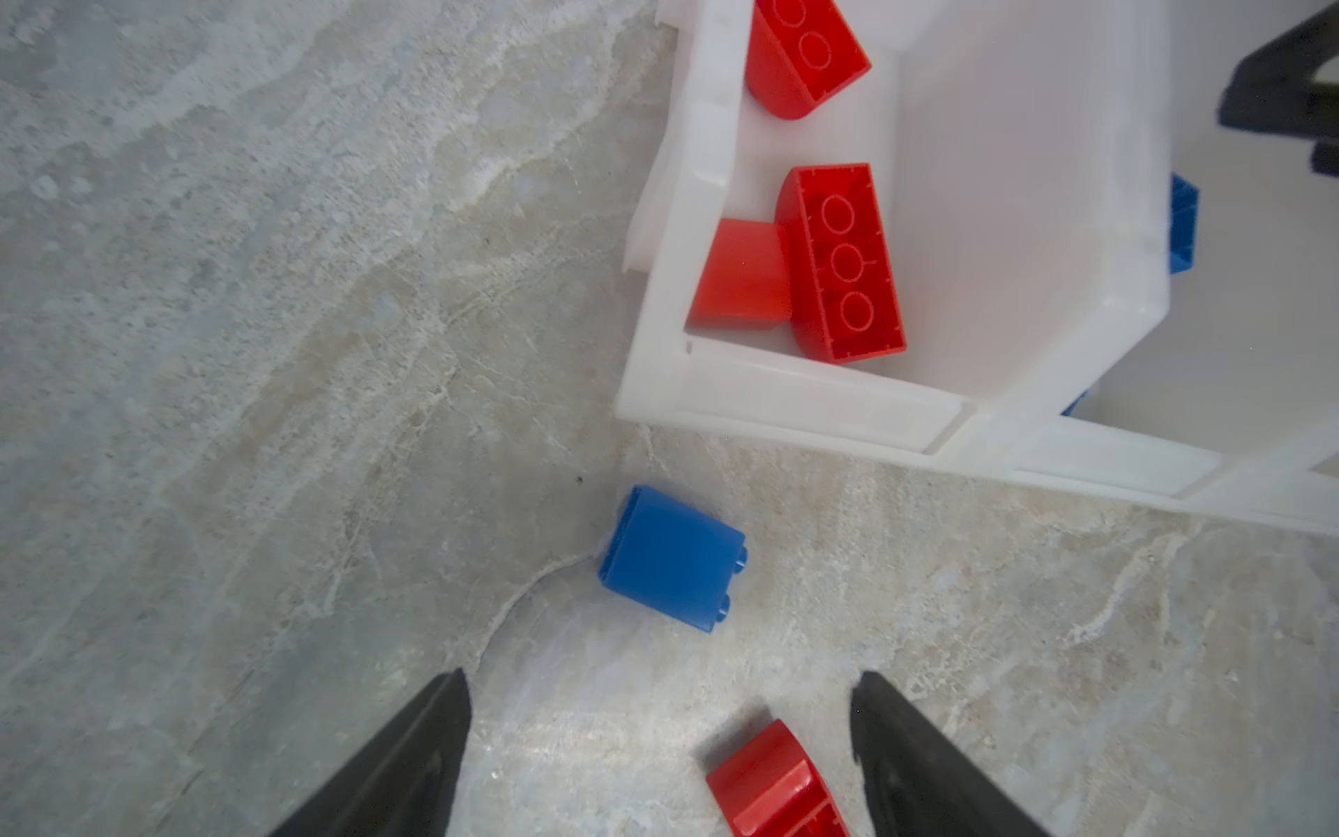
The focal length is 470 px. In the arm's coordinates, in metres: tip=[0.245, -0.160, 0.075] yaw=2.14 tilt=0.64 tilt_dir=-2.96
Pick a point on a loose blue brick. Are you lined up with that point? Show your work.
Loose blue brick: at (670, 559)
Where the gripper would land if lowered straight down: (610, 610)
Offset right in the image ≈ 0.016 m
Offset up in the image ≈ 0.017 m
Image right, in the arm's axes = (cos(yaw), sin(yaw)) = (cos(2.14), sin(2.14)) = (-0.539, 0.842)
Image up, in the arm's axes = (-sin(yaw), cos(yaw)) = (-0.842, -0.539)
Move = offset right * image right + offset up * image up = 0.016 * (-0.539, 0.842) + 0.017 * (-0.842, -0.539) = (-0.023, 0.004) m
New position = tip + move = (0.245, -0.160) + (-0.023, 0.004) = (0.222, -0.156) m
Length of the move = sqrt((-0.023)^2 + 0.004^2) = 0.023 m
Lined up (within 0.02 m)? 0.023 >= 0.02, so no
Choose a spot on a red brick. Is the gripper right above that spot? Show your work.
Red brick: at (773, 787)
Where the gripper would land if lowered straight down: (610, 610)
Offset right in the image ≈ 0.048 m
Offset up in the image ≈ -0.049 m
Image right, in the arm's axes = (cos(yaw), sin(yaw)) = (cos(2.14), sin(2.14)) = (-0.539, 0.842)
Image up, in the arm's axes = (-sin(yaw), cos(yaw)) = (-0.842, -0.539)
Move = offset right * image right + offset up * image up = 0.048 * (-0.539, 0.842) + (-0.049) * (-0.842, -0.539) = (0.015, 0.067) m
New position = tip + move = (0.245, -0.160) + (0.015, 0.067) = (0.260, -0.093) m
Length of the move = sqrt(0.015^2 + 0.067^2) = 0.069 m
Lined up (within 0.02 m)? 0.069 >= 0.02, so no
